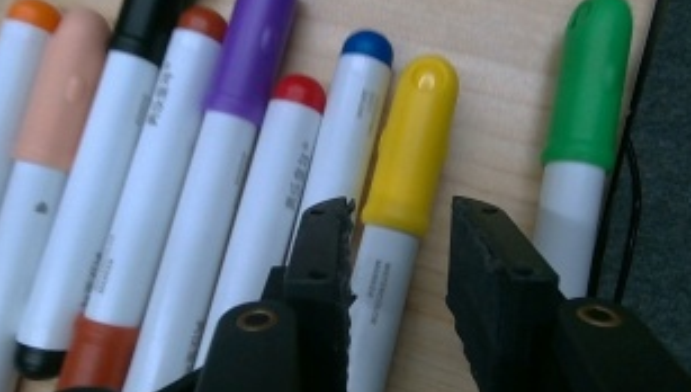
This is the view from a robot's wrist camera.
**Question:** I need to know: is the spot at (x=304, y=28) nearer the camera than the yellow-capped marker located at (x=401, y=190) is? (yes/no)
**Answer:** no

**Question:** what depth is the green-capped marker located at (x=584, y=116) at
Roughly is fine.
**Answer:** Roughly 12 cm.

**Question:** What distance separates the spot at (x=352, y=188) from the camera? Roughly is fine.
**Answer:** Its depth is about 13 cm.

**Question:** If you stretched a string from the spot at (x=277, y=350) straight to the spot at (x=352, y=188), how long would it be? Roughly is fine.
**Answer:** Roughly 7 cm in a straight line.

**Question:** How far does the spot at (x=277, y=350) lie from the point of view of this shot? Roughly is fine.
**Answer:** Approximately 6 cm.

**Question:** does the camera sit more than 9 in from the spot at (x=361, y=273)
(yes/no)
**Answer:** no

